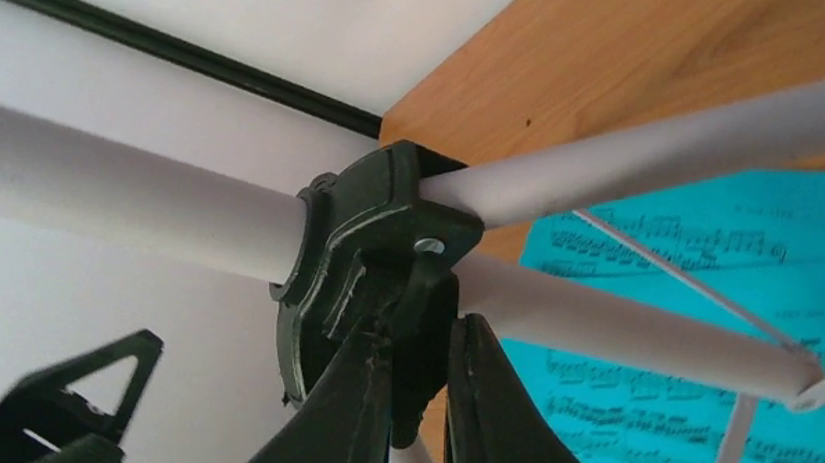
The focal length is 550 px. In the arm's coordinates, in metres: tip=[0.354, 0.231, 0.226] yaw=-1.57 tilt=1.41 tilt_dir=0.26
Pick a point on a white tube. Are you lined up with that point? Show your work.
White tube: at (40, 172)
Where the gripper would land if it went straight down: (422, 337)
Error right in the image ≈ -0.021 m
Error up in the image ≈ 0.022 m
Image right, in the arm's axes = (cos(yaw), sin(yaw)) = (cos(-1.57), sin(-1.57)) = (0.001, -1.000)
Image up, in the arm's axes = (-sin(yaw), cos(yaw)) = (1.000, 0.001)
Move = error right * image right + error up * image up = -0.021 * (0.001, -1.000) + 0.022 * (1.000, 0.001) = (0.022, 0.021) m
Goal = tip + move = (0.354, 0.231) + (0.022, 0.021) = (0.376, 0.252) m
Distance to move = sqrt(0.022^2 + 0.021^2) = 0.030 m
Lined up (within 0.02 m)? 0.030 >= 0.02, so no
